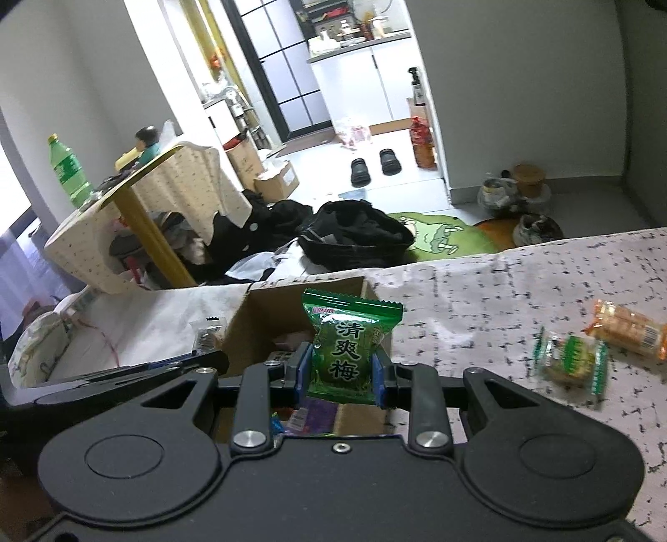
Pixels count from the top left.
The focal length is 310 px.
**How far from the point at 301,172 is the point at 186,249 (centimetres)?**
Approximately 107.6cm

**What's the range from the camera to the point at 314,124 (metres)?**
Approximately 2.830m

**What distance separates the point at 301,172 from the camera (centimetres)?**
Approximately 219.0cm

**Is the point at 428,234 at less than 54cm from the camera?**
No

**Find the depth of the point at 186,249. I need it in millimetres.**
Approximately 1469mm

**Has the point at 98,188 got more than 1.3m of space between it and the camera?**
No

